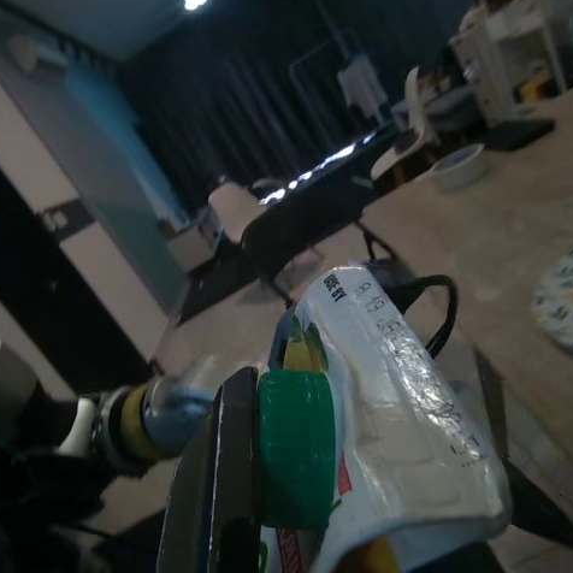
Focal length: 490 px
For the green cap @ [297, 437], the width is 12 mm.
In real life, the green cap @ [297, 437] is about 26 mm long.
